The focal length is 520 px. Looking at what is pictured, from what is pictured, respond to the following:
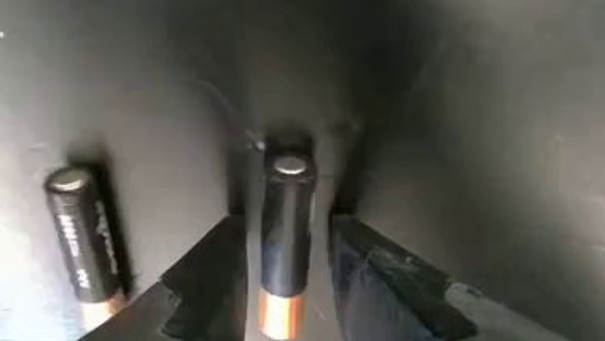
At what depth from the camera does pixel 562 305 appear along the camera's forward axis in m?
0.122

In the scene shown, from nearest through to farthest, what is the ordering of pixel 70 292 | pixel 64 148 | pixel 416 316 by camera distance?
pixel 416 316
pixel 64 148
pixel 70 292

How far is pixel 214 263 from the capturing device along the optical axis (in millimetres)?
80

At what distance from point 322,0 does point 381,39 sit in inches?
0.46

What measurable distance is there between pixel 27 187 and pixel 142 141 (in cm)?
2.7

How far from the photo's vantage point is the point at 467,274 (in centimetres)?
11.6

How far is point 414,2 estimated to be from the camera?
82 millimetres

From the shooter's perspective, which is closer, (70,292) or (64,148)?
(64,148)

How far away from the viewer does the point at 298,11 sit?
8.1 cm

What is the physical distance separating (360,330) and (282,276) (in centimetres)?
1.8

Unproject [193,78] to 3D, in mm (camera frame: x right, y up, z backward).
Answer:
(-19, 16, -86)

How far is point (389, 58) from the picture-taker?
0.283 ft

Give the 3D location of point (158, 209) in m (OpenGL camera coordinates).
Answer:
(-0.029, -0.008, -0.100)

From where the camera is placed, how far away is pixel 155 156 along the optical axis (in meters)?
0.094

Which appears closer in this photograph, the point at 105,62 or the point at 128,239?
the point at 105,62

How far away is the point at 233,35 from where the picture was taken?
0.082m

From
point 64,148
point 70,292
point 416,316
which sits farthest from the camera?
point 70,292

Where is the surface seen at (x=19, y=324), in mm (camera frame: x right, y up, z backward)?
(-69, -38, -119)

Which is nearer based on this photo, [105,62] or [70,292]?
[105,62]

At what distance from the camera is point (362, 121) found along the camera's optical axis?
3.64 inches

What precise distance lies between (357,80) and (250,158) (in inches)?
0.93

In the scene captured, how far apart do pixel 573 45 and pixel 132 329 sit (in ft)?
0.263

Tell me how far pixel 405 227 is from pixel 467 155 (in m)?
0.019
